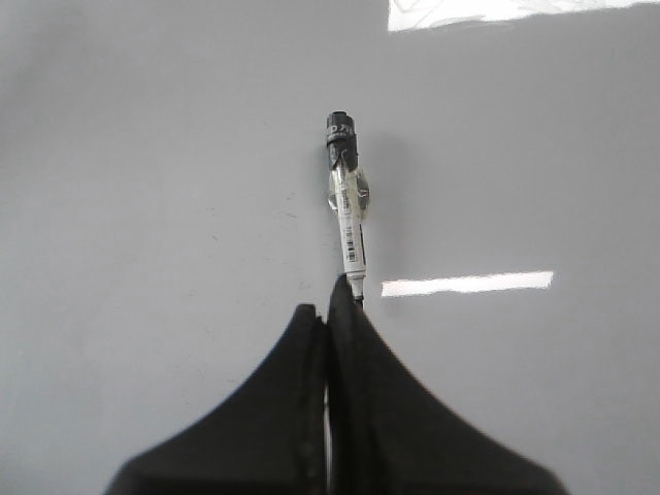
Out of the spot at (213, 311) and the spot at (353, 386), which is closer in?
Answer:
Should be the spot at (353, 386).
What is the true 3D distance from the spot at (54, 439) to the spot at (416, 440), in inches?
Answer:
Just about 13.8 inches.
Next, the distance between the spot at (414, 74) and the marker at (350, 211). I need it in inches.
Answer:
About 5.0 inches.
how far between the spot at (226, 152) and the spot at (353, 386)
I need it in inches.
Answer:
Looks like 12.3 inches.
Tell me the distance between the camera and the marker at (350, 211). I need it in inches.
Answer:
That's 13.5 inches.
